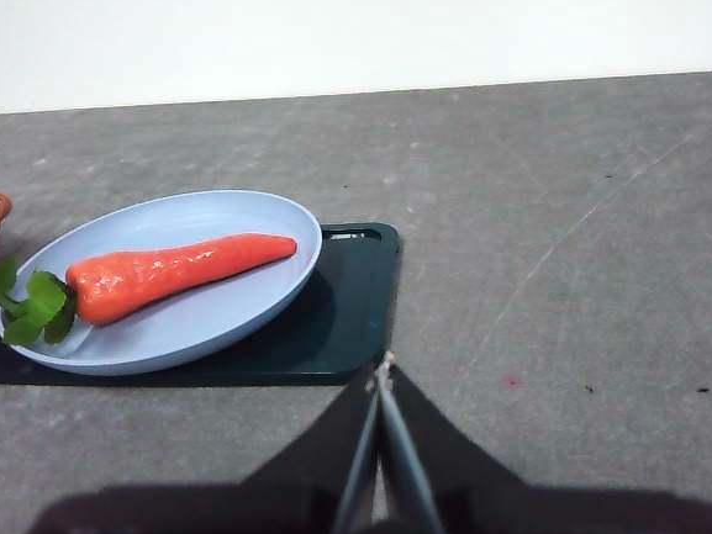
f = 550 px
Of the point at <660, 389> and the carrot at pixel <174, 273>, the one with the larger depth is the carrot at pixel <174, 273>.
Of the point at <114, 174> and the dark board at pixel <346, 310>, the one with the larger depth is the point at <114, 174>.
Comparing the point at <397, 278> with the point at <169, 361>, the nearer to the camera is the point at <169, 361>.
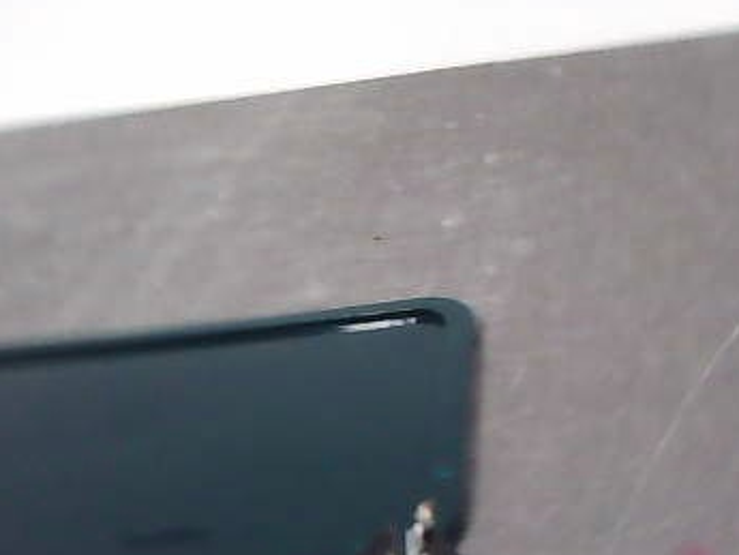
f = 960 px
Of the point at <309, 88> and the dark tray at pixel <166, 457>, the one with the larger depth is the point at <309, 88>.
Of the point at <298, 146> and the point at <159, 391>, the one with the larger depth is the point at <298, 146>.
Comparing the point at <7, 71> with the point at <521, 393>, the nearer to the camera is the point at <521, 393>.
